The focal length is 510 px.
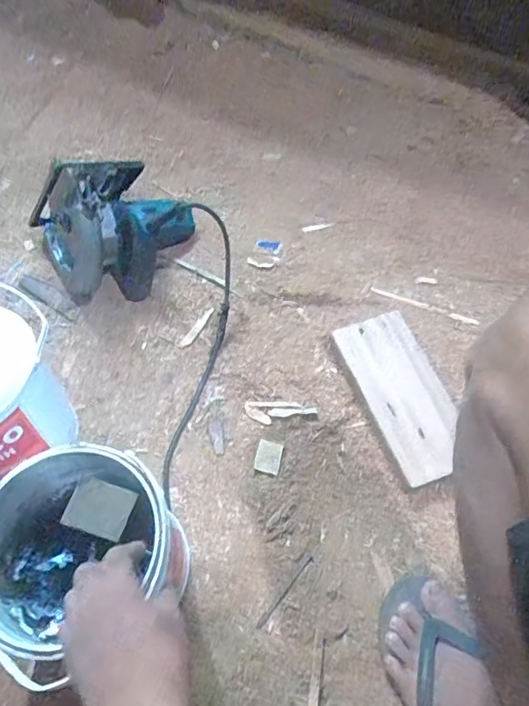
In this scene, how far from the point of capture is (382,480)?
692mm

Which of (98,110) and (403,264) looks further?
(98,110)

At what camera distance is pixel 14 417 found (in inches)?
23.05

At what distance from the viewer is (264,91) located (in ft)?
3.911

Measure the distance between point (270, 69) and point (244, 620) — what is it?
1.125 m

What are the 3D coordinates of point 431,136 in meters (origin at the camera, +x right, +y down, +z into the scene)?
(0.330, -0.427, 1.017)

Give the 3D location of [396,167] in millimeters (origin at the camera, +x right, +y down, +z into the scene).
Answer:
(259, -364, 1012)

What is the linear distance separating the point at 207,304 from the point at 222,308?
0.183 feet

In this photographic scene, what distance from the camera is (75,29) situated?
55.99 inches

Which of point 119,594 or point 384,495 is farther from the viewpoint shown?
point 384,495

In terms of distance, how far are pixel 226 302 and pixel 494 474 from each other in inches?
20.58

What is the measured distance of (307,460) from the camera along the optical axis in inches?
27.59

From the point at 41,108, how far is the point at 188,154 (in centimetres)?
43.6

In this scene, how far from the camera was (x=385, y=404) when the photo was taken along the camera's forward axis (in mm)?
715

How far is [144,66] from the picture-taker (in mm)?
1279

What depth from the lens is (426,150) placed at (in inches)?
39.70

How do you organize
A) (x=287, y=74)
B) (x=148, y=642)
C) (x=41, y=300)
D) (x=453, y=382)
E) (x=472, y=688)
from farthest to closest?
1. (x=287, y=74)
2. (x=41, y=300)
3. (x=453, y=382)
4. (x=472, y=688)
5. (x=148, y=642)

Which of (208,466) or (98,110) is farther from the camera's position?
(98,110)

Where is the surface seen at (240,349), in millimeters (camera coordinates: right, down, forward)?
(-37, -5, 794)

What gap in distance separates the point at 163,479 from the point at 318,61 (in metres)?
1.011

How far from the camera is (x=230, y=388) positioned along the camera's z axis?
75.6cm

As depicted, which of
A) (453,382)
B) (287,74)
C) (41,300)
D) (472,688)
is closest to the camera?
(472,688)

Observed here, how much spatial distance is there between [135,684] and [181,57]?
1.313 m
